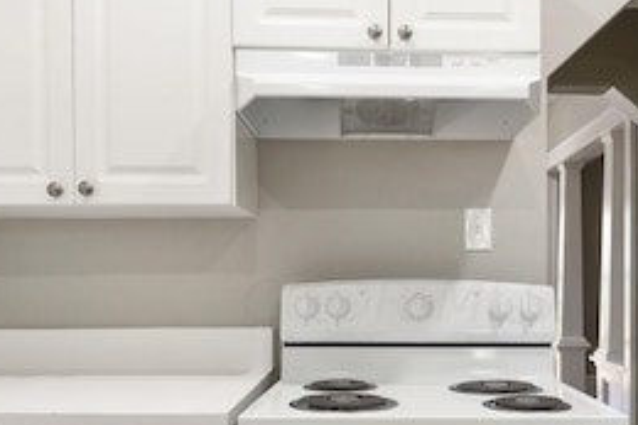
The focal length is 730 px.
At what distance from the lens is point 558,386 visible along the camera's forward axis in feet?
5.85

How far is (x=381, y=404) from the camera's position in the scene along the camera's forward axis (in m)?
1.57

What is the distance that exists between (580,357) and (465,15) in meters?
4.39

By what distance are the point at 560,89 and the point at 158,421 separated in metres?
2.58

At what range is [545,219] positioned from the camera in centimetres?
216

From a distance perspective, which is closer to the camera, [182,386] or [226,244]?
[182,386]

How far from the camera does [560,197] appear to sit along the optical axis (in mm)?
5587

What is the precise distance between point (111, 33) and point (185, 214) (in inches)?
19.6

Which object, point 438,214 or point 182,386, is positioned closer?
point 182,386

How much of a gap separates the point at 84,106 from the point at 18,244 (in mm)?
534

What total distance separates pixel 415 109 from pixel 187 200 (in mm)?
635

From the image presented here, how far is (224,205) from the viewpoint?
75.0 inches

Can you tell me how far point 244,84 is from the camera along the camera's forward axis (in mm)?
1765

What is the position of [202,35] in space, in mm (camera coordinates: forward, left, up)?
(1903, 276, 425)

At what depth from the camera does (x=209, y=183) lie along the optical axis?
188cm

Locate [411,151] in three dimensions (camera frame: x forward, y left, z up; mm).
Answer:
(2181, -282, 176)

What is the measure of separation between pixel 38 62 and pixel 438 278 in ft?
3.90

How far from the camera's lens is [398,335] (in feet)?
6.48

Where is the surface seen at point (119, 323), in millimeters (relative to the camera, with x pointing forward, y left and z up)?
(2144, 566, -326)

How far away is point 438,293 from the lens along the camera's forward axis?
1.99m
